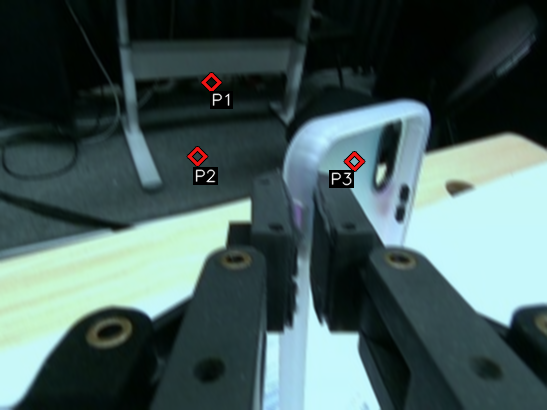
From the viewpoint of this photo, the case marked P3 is 6.7 inches away.
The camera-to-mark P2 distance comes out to 61.5 inches.
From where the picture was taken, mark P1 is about 84.1 inches away.
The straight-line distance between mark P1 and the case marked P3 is 83.5 inches.
